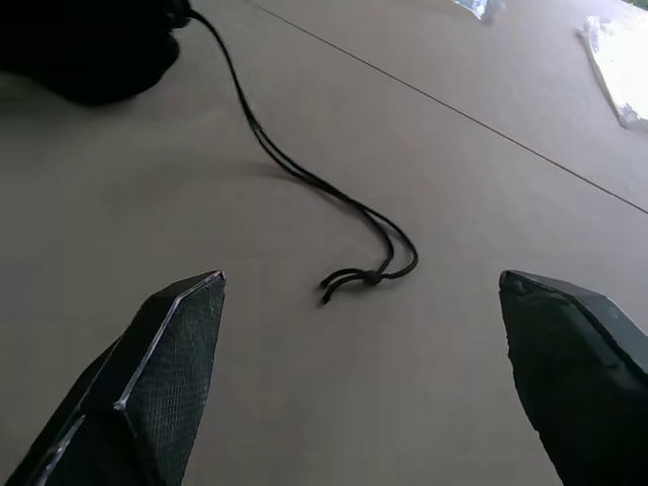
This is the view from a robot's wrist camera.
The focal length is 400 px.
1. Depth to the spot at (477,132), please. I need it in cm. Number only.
29.1
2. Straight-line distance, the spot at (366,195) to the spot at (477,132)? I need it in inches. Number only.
4.7
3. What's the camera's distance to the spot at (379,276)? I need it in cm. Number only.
20.2
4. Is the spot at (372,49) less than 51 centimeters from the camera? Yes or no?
yes
